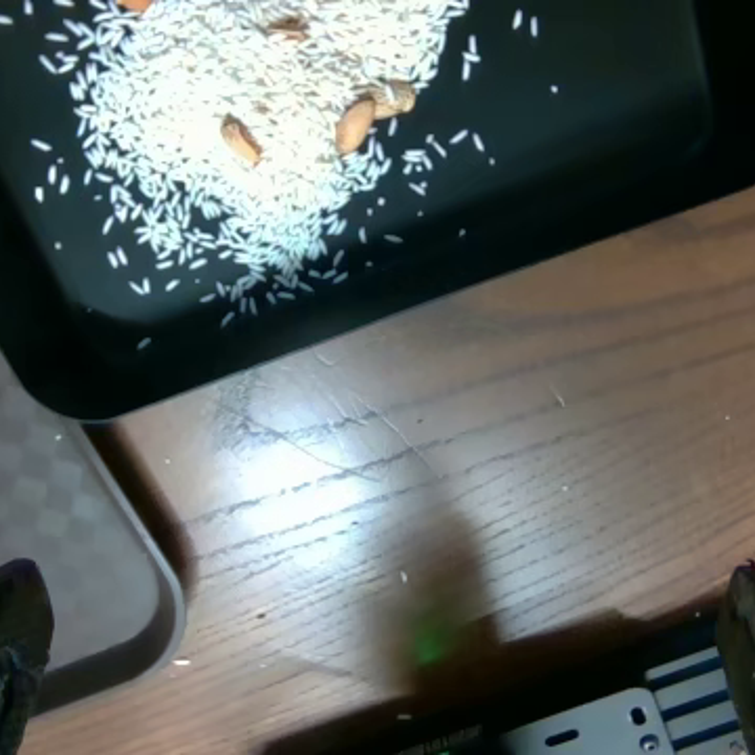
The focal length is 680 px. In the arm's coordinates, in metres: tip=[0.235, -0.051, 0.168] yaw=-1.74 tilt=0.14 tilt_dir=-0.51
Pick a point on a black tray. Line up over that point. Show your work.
Black tray: at (667, 124)
Where the gripper would land: (355, 328)
Error right in the image ≈ 0.114 m
Error up in the image ≈ 0.077 m
Image right, in the arm's axes = (cos(yaw), sin(yaw)) = (cos(-1.74), sin(-1.74)) = (-0.168, -0.986)
Image up, in the arm's axes = (-sin(yaw), cos(yaw)) = (0.986, -0.168)
Move = error right * image right + error up * image up = 0.114 * (-0.168, -0.986) + 0.077 * (0.986, -0.168) = (0.057, -0.125) m
New position = tip + move = (0.235, -0.051) + (0.057, -0.125) = (0.292, -0.176) m
Distance to move = sqrt(0.057^2 + (-0.125)^2) = 0.137 m
Already lined up (within 0.02 m)? 0.137 >= 0.02, so no
